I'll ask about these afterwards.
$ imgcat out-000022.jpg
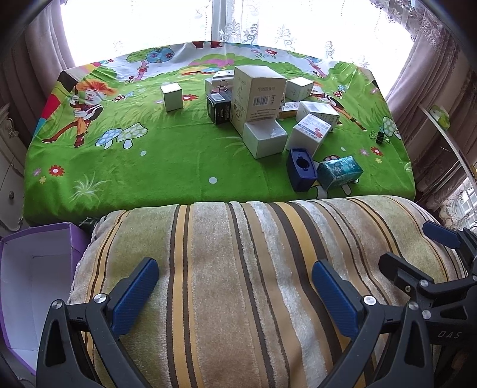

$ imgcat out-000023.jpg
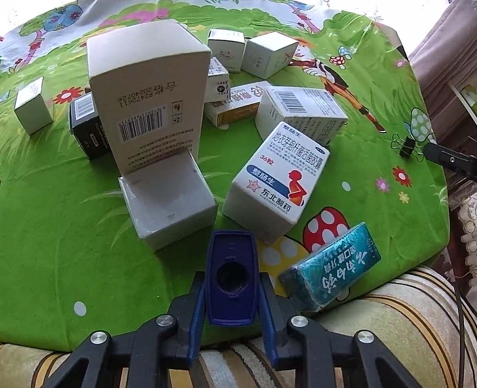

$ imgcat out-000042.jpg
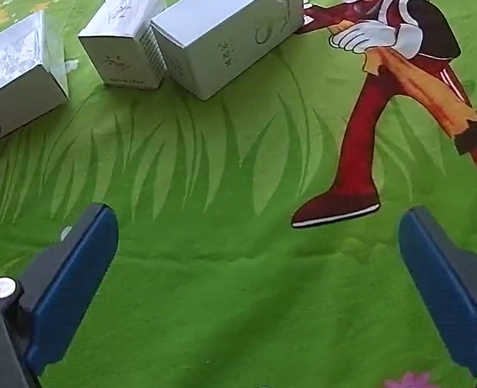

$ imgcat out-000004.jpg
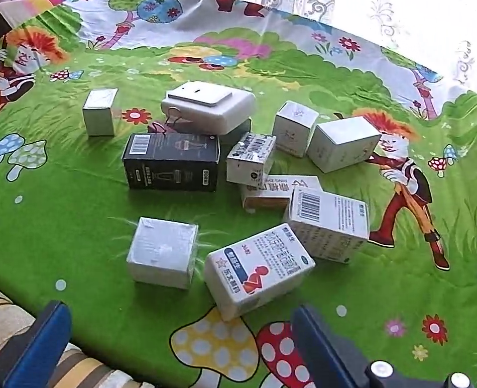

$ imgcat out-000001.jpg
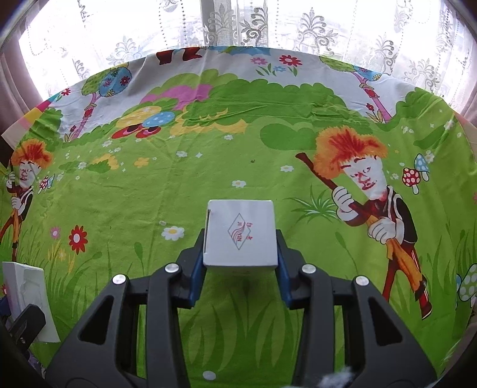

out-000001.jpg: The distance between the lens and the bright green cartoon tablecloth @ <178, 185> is 0.175 metres.
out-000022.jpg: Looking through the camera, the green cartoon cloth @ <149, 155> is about 0.227 metres away.
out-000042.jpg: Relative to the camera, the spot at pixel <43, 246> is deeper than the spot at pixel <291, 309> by 0.031 metres.
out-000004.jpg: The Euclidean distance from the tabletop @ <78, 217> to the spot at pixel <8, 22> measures 0.440 metres.
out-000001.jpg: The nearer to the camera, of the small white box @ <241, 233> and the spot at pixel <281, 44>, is the small white box @ <241, 233>.
